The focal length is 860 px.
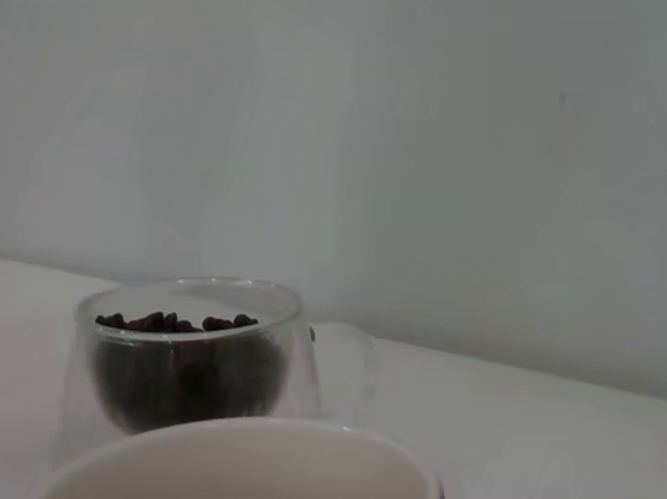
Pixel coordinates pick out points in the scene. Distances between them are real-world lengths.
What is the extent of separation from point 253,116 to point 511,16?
179 mm

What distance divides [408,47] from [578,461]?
0.801 ft

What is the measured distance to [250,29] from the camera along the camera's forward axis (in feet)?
1.75

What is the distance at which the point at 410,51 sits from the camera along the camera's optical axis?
489 mm

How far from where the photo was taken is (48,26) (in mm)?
610

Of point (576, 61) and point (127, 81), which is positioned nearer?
point (576, 61)

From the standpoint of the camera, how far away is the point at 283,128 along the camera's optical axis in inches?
21.38

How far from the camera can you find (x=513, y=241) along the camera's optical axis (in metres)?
0.50

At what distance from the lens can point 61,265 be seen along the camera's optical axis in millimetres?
672

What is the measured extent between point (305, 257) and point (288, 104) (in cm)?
10.0

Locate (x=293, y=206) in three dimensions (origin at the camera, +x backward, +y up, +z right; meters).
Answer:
(-0.556, 0.028, -0.026)

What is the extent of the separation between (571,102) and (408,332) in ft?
0.58

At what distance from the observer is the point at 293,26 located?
1.707 ft

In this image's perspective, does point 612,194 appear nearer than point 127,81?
Yes

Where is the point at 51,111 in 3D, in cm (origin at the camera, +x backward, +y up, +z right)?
(-63.1, 9.9, -20.1)

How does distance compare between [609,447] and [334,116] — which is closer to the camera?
[609,447]

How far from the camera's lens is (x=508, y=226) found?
49.4 cm

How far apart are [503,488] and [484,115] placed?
209 millimetres

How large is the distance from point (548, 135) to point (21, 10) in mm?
383

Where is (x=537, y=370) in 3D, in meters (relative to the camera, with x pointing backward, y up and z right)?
(-0.515, -0.073, 0.123)

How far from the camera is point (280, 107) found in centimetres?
54.0
